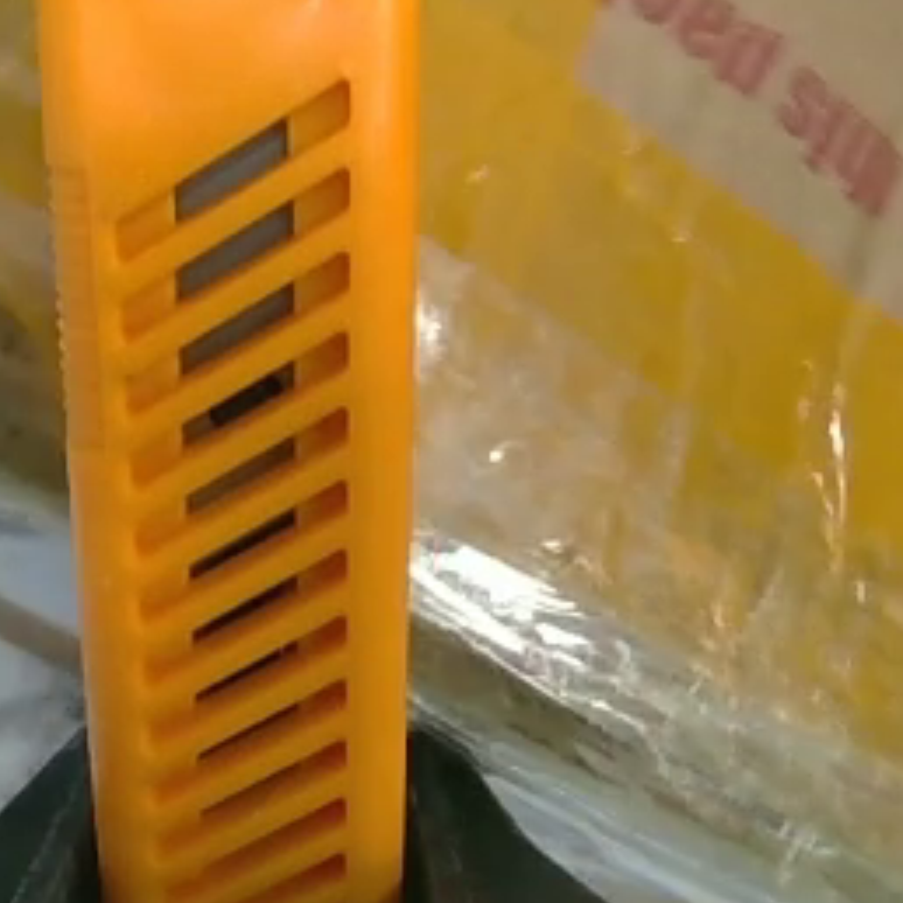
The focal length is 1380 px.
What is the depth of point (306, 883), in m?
0.102
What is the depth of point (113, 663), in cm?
9.3
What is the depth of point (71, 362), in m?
0.086
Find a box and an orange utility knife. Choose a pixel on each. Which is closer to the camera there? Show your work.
Box: pixel (883, 327), depth ≈ 13.2 cm
Orange utility knife: pixel (236, 432), depth ≈ 8.7 cm
Compare the depths: 8.7 < 13.2
Closer: orange utility knife
